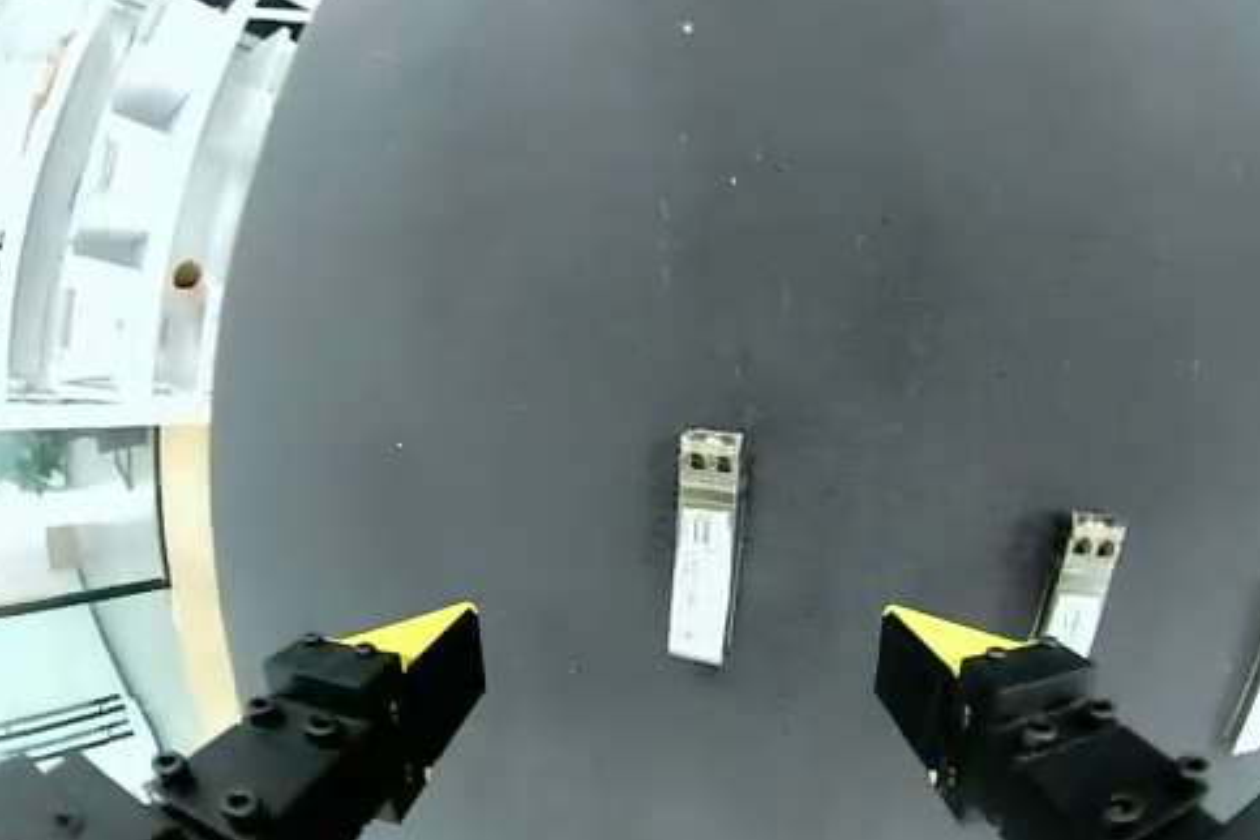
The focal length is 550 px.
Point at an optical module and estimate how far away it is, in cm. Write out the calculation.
Position in the image: (703, 543)
Edges: (675, 545), (740, 549)
Span in the image = √((740 − 675)² + (549 − 545)²) = 65 px
Real span ≈ 1.6 cm
Depth = focal length × real span / span in the image = 550 × 1.6 / 65 = 13.5 cm
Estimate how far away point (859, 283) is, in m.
0.12
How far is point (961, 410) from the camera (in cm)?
11.3
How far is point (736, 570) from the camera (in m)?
0.13
